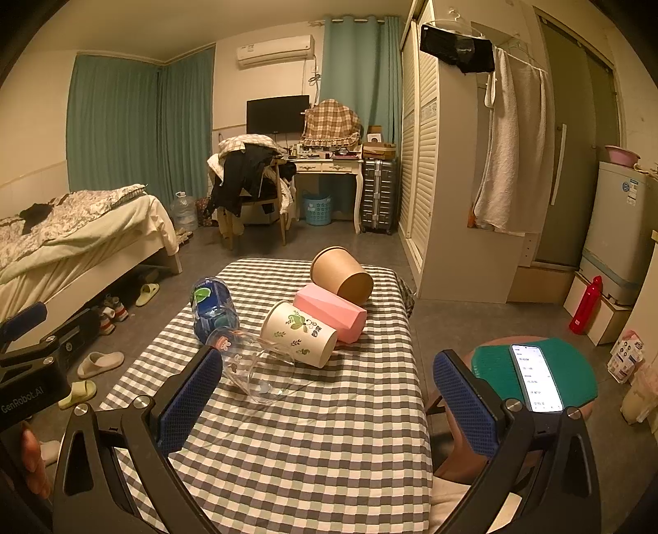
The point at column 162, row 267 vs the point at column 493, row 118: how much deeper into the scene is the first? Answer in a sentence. The point at column 162, row 267 is farther from the camera than the point at column 493, row 118 by 76.8 centimetres.
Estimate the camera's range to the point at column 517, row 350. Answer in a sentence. The estimated depth of the point at column 517, row 350 from the camera is 34.7 centimetres.
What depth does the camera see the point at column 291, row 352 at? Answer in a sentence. In this image, the depth of the point at column 291, row 352 is roughly 28.8 centimetres.
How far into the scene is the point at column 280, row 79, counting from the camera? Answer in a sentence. The photo places the point at column 280, row 79 at a depth of 213.2 centimetres.
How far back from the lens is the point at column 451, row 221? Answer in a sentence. The estimated depth of the point at column 451, row 221 from the camera is 113.4 centimetres.
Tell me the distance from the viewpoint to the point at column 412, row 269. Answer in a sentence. The distance between the lens and the point at column 412, row 269 is 165.0 centimetres.
